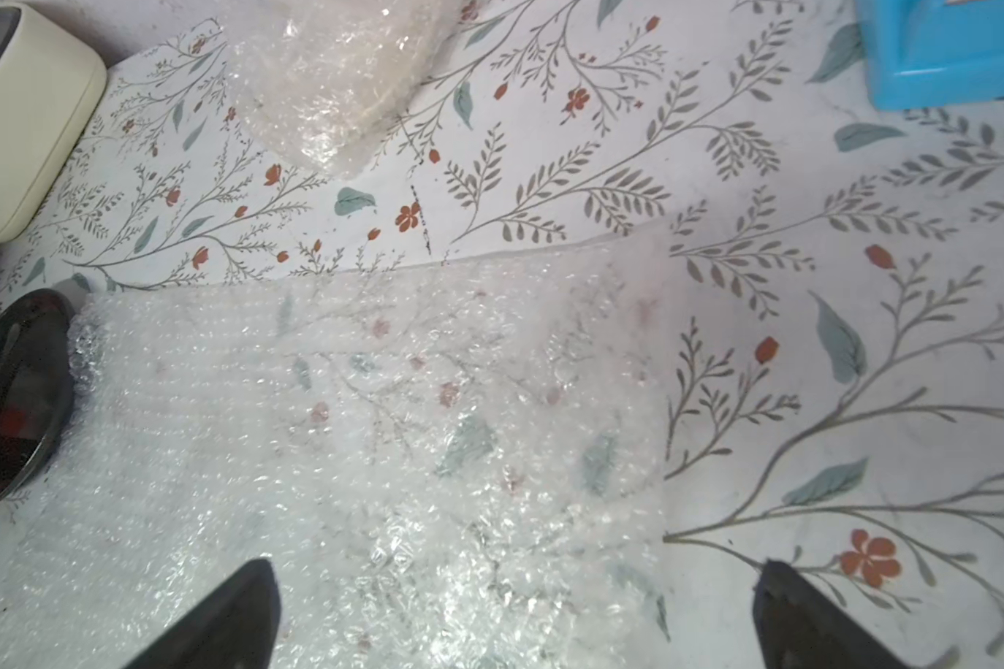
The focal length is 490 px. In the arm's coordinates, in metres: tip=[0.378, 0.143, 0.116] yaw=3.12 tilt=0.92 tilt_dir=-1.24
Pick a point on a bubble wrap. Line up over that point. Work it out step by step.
Bubble wrap: at (403, 433)
Where the gripper would land: (633, 561)
Error right in the picture ~ -0.106 m
Error up in the picture ~ 0.050 m
Picture right, in the arm's axes = (cos(yaw), sin(yaw)) = (cos(3.12), sin(3.12)) = (-1.000, 0.022)
Picture up, in the arm's axes = (-sin(yaw), cos(yaw)) = (-0.022, -1.000)
Move = error right * picture right + error up * picture up = -0.106 * (-1.000, 0.022) + 0.050 * (-0.022, -1.000) = (0.105, -0.052) m
New position = tip + move = (0.378, 0.143) + (0.105, -0.052) = (0.483, 0.091) m
Distance to move = sqrt(0.105**2 + (-0.052)**2) = 0.117 m
Lined up already (within 0.02 m)? 0.117 >= 0.02, so no
